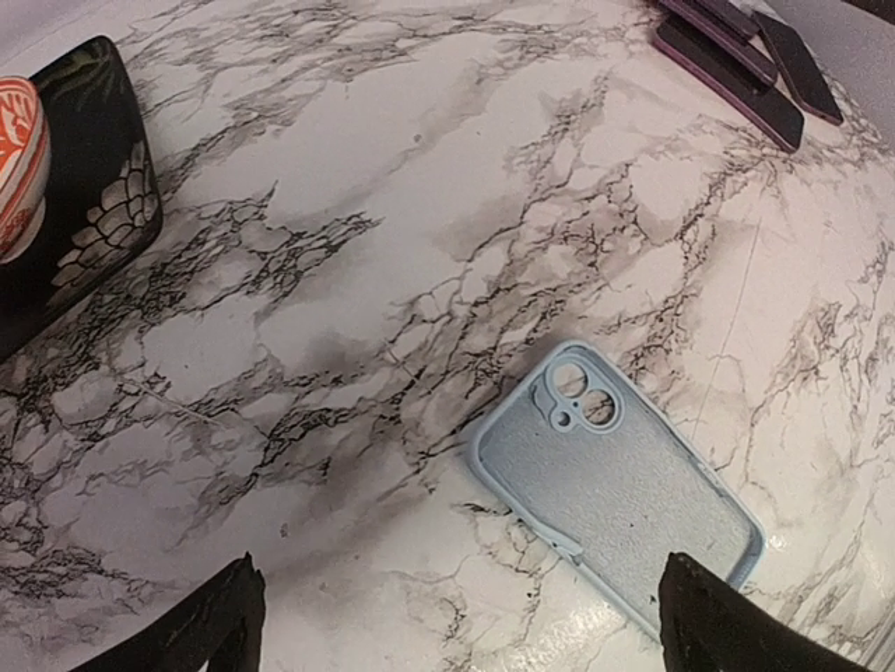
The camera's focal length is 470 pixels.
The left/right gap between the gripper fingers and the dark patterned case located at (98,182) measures 19.1 cm left.
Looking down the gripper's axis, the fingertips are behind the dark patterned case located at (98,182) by 14.6 cm.
